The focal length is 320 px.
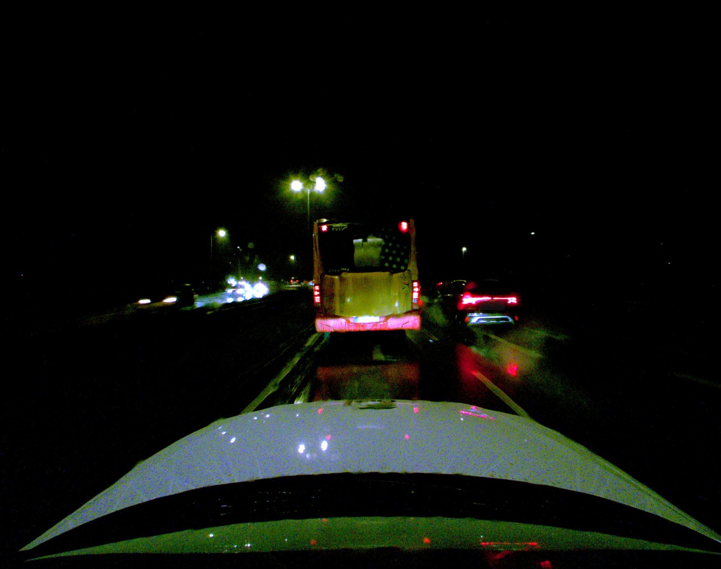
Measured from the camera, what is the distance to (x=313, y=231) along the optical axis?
7284 mm

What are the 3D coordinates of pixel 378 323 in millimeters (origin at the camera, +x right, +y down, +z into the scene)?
(408, 869, 7274)

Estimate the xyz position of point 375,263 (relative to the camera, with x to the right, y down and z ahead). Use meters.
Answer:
(0.34, -0.47, 7.27)

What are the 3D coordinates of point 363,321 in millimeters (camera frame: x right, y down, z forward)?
(64, 838, 7316)

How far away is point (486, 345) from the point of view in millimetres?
7124

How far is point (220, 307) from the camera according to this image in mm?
9252

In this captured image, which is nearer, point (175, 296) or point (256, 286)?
point (175, 296)

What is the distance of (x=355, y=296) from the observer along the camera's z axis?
725 cm

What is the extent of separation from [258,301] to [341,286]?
20.1 feet

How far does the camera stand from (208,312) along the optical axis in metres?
7.83

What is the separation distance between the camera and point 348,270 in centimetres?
729

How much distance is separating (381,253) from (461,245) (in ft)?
16.3

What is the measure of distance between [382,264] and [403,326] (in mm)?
1473

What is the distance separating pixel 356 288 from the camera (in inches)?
286

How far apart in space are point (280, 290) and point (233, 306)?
27.0 ft

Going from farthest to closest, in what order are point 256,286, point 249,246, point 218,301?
point 249,246 > point 256,286 > point 218,301

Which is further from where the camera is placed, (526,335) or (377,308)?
(377,308)

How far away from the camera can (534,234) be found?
98.6 ft

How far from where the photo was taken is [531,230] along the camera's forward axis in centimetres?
3038

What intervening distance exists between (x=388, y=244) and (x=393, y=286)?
3.16 feet

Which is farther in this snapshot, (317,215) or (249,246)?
(249,246)

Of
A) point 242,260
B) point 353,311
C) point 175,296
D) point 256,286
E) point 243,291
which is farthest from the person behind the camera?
point 242,260

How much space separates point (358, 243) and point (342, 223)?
59cm
